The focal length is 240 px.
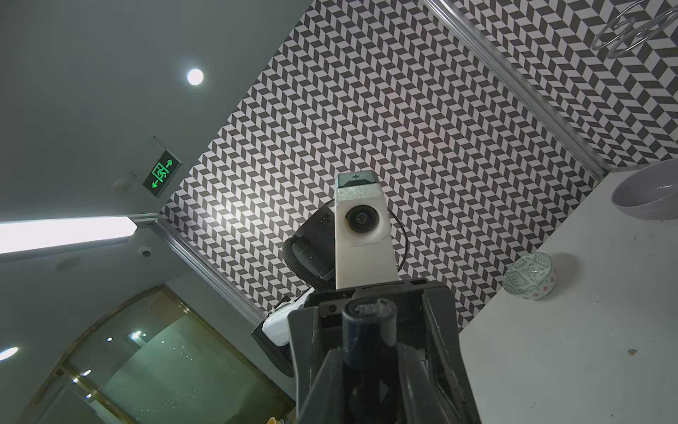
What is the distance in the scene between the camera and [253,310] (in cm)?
67.6

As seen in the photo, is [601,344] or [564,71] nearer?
[601,344]

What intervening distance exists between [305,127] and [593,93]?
683 millimetres

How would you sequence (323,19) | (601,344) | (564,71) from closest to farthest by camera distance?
(601,344) < (564,71) < (323,19)

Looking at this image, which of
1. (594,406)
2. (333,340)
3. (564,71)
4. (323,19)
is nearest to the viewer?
(333,340)

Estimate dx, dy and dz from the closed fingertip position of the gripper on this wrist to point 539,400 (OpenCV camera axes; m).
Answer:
(0.298, 0.225, 0.296)

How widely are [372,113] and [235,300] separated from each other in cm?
62.4

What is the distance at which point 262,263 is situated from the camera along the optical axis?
2.251ft

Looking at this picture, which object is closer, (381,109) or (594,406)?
(594,406)

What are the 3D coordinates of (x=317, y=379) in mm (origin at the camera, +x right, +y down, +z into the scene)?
(-12, 45, 72)

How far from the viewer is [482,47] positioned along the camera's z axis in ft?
2.036

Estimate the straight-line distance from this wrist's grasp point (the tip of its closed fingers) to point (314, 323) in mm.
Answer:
53

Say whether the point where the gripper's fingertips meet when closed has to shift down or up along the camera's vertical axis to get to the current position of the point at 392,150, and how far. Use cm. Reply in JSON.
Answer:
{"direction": "up", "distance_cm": 23.9}

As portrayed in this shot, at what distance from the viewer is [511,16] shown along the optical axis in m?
0.536

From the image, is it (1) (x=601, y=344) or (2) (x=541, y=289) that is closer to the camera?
(1) (x=601, y=344)

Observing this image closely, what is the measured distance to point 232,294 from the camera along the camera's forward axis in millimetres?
670

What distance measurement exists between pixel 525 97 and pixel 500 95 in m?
0.061

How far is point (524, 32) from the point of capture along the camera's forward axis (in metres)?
0.540

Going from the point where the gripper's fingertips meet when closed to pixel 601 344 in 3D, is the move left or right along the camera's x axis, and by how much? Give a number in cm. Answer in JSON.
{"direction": "right", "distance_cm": 38.6}

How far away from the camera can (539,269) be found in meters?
0.524

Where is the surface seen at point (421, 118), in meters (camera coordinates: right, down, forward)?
(0.177, -0.270, 0.657)

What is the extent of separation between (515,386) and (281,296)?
1.898 ft

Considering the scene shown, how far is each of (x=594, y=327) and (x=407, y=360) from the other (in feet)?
1.686

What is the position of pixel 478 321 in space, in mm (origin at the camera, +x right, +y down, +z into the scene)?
(322, 247, 635)

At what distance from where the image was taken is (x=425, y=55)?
25.09 inches

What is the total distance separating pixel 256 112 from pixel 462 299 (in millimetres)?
774

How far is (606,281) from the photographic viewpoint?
43.7cm
